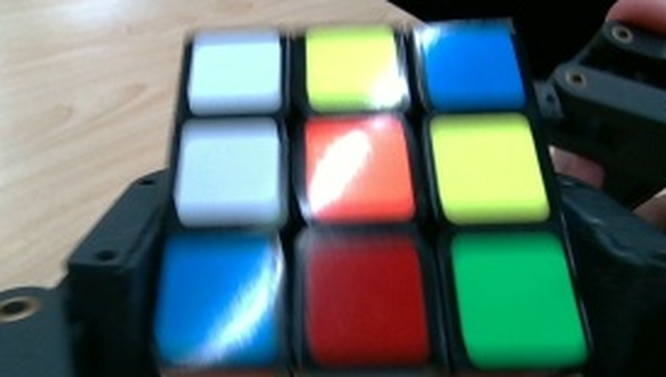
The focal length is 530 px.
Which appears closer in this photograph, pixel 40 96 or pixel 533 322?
pixel 533 322

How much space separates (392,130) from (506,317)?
3.2cm

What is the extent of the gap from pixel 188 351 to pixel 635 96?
0.112 metres

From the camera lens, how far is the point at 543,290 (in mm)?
71

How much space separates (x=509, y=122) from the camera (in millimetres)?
84

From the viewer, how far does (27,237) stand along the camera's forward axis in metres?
0.214

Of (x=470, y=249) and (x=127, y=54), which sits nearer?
(x=470, y=249)

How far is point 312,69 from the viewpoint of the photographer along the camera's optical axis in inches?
3.49

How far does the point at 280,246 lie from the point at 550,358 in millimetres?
38

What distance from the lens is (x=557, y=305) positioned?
2.77 inches

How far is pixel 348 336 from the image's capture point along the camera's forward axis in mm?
70

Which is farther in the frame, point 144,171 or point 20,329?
point 144,171

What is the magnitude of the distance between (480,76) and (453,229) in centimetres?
2.8

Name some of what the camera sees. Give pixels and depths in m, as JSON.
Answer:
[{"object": "cube", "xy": [370, 215], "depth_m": 0.077}]

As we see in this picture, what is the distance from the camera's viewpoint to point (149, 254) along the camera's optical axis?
0.244 ft

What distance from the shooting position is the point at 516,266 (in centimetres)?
7.3

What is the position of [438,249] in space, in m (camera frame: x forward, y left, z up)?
(0.075, -0.015, -0.009)

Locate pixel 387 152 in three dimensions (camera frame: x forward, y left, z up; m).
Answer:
(0.082, -0.008, 0.006)
